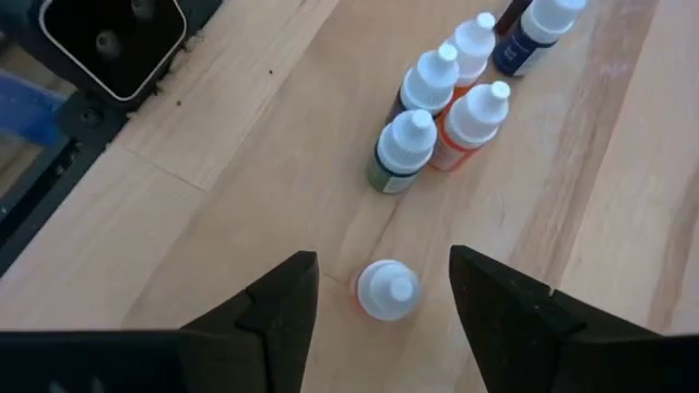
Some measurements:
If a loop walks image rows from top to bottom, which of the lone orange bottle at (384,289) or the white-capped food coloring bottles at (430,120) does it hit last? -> the lone orange bottle
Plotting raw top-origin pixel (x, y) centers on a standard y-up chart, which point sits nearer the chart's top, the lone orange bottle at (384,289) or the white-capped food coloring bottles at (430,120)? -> the lone orange bottle
